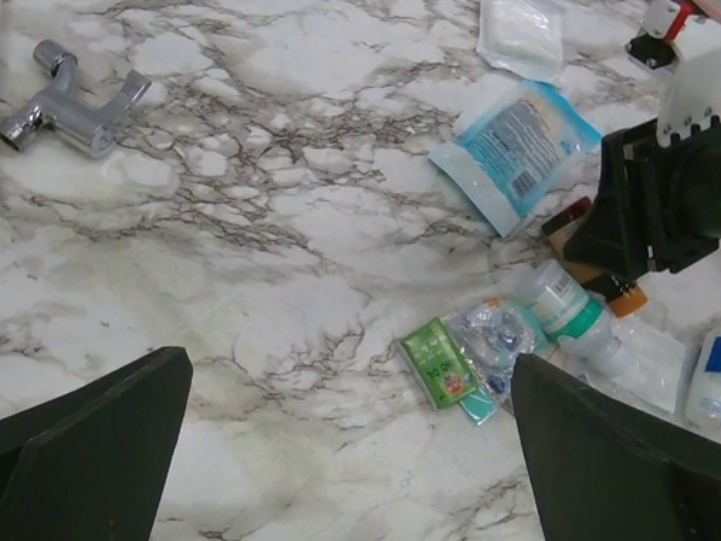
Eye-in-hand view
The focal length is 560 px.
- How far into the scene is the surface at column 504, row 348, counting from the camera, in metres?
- 0.415 metres.
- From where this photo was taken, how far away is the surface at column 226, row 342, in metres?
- 0.378 metres.
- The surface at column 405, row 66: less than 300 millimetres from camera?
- Nope.
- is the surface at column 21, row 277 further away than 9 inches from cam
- Yep.
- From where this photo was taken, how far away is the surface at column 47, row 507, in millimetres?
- 83 millimetres.
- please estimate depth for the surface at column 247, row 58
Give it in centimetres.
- 46.3 centimetres.
